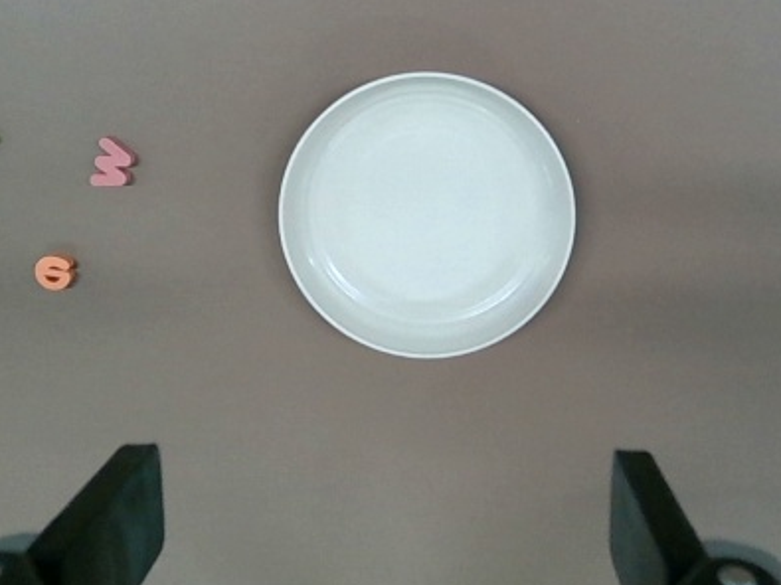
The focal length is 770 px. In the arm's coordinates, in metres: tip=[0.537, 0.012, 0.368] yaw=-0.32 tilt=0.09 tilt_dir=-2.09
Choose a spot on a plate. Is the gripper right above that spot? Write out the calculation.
Plate: pixel (428, 196)
Going straight down, the gripper lands at: (432, 165)
Offset right in the picture ≈ -0.003 m
Offset up in the picture ≈ -0.022 m
Picture right, in the arm's axes = (cos(yaw), sin(yaw)) = (cos(-0.32), sin(-0.32)) = (0.949, -0.315)
Picture up, in the arm's axes = (-sin(yaw), cos(yaw)) = (0.315, 0.949)
Move = offset right × picture right + offset up × picture up = -0.003 × (0.949, -0.315) + (-0.022) × (0.315, 0.949) = (-0.010, -0.020) m
Target = tip + move = (0.537, 0.012) + (-0.010, -0.020) = (0.527, -0.008) m
Length of the move = √((-0.010)² + (-0.020)²) = 0.022 m
Lined up (within 0.02 m)? 0.022 ≥ 0.02, so no
